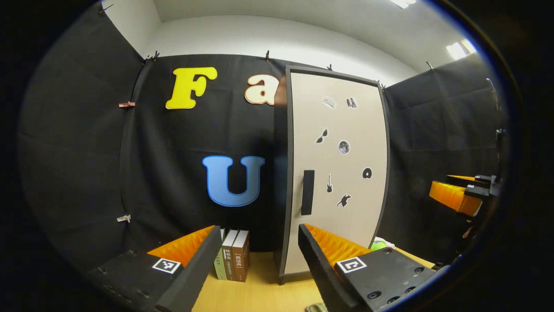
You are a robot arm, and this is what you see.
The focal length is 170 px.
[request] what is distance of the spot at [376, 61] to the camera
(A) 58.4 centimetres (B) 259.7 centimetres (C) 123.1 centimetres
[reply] C
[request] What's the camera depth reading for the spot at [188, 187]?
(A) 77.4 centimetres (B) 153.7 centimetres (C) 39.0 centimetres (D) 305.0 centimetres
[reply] A
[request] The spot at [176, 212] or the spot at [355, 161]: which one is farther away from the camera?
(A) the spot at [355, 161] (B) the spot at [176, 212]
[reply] B
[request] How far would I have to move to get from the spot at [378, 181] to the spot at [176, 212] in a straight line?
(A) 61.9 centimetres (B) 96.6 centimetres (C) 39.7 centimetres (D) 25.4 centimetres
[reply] B
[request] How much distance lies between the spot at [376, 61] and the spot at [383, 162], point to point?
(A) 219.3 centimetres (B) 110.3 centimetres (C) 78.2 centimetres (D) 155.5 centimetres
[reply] D
